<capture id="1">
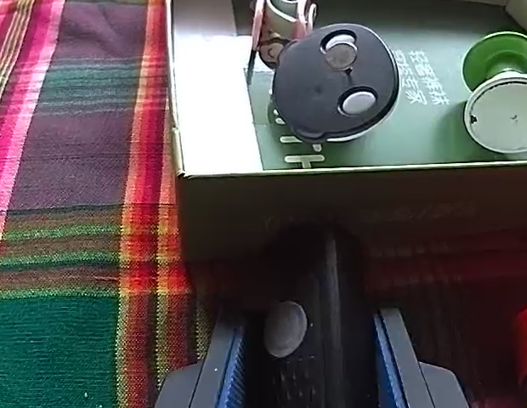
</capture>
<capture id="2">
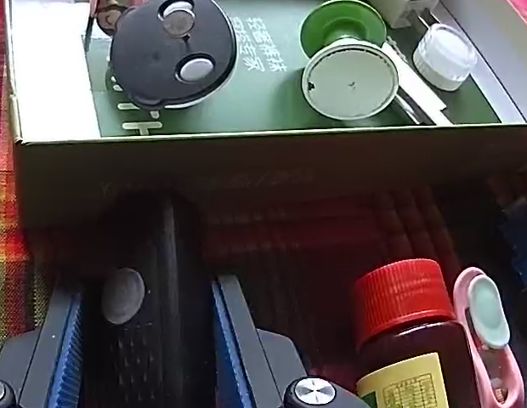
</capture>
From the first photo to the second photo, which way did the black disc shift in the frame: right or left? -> Left.
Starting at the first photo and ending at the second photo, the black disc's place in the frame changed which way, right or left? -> Left.
